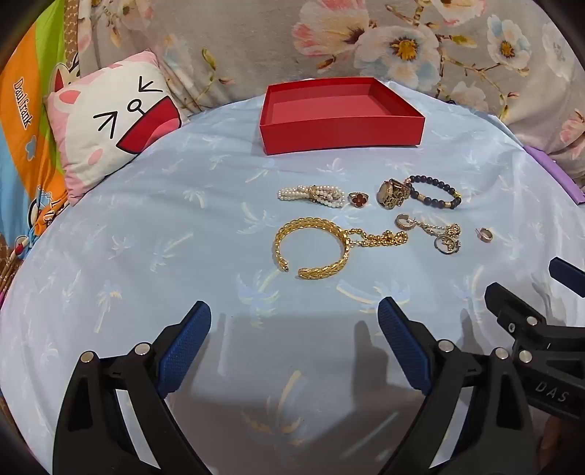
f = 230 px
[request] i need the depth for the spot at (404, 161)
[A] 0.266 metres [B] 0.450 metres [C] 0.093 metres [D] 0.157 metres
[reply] [A] 0.266 metres
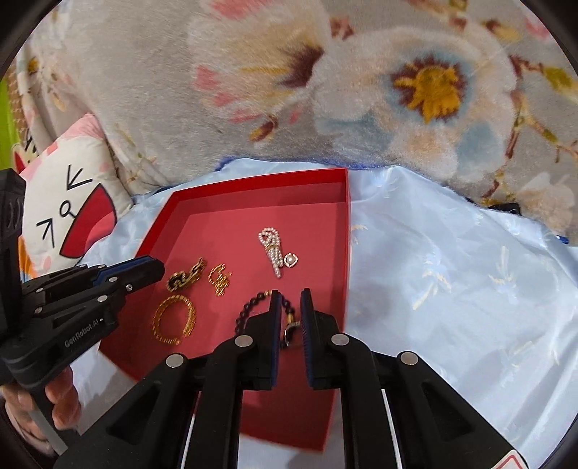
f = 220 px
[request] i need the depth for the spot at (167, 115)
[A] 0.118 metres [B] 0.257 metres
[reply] [B] 0.257 metres
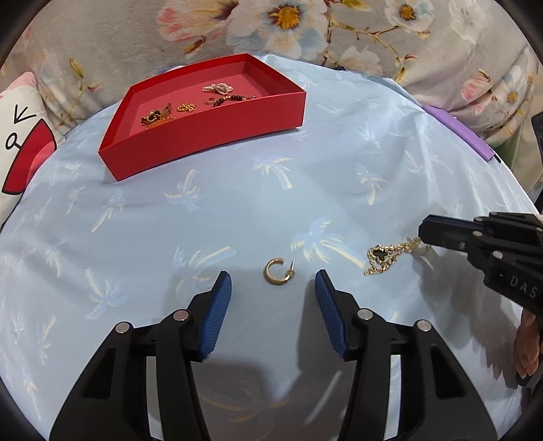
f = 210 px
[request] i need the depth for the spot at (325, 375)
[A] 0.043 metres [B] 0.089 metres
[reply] [B] 0.089 metres
